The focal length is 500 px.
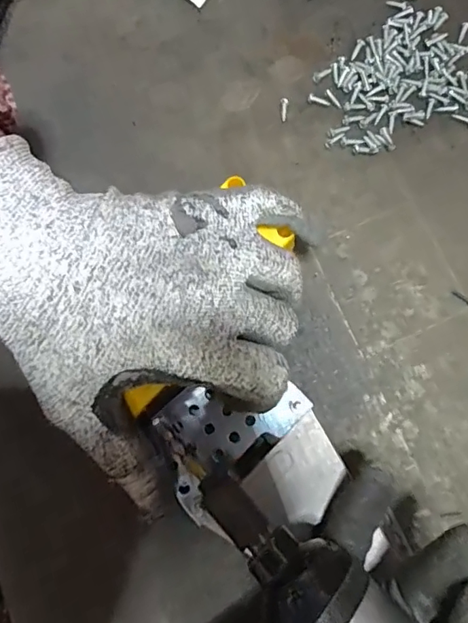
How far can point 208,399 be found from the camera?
0.243m

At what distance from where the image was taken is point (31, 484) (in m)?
0.282

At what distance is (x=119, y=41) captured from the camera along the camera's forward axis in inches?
11.60

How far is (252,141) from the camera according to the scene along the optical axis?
28.6 centimetres

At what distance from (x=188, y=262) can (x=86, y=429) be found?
3.10 inches

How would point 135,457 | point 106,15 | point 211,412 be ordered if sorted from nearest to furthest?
1. point 135,457
2. point 211,412
3. point 106,15

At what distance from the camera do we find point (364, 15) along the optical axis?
29.0 cm

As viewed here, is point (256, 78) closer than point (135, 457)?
No

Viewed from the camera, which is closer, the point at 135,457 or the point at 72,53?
the point at 135,457

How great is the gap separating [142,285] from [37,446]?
134mm

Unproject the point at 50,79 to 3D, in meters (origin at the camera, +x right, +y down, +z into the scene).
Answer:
(-0.110, -0.141, 0.292)

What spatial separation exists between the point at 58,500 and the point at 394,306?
0.201 meters

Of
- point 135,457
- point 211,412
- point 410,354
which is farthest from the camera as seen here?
point 410,354

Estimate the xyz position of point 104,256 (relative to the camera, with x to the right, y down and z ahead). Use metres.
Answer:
(-0.050, -0.024, 0.199)

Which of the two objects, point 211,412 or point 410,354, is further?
point 410,354

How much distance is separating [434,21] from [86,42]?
0.726 feet

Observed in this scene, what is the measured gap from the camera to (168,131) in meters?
0.289

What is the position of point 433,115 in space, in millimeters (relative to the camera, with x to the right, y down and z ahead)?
(122, -121, 280)

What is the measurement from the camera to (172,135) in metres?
0.289

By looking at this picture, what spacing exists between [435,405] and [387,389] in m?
0.026

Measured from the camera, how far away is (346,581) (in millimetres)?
191

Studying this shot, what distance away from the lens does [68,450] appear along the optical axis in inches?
11.14

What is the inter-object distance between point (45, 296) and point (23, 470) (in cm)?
12.2
